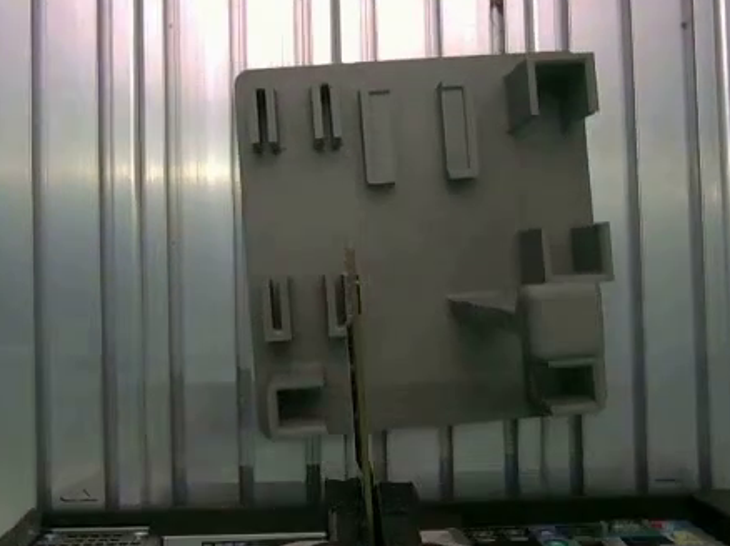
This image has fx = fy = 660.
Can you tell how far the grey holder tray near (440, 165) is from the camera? 38.9 centimetres
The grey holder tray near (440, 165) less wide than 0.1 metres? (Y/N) N
